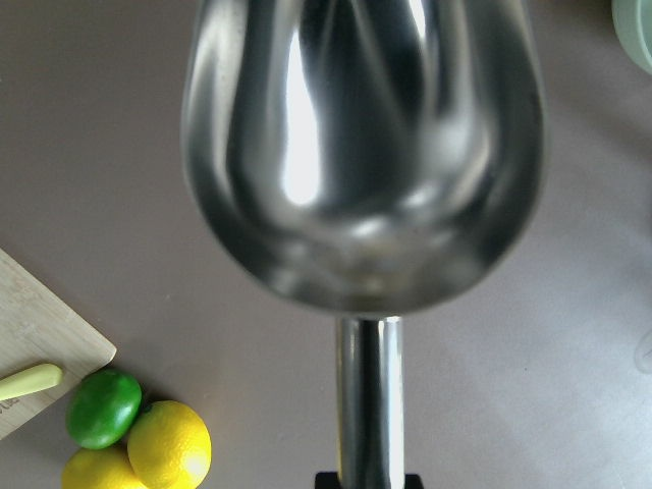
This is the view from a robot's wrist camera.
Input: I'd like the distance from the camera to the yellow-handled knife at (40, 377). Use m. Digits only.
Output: 0.369
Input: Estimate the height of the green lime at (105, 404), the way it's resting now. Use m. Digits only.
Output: 0.052
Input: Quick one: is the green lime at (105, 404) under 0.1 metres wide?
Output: Yes.
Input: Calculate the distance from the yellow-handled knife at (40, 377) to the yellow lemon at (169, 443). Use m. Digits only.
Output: 0.114
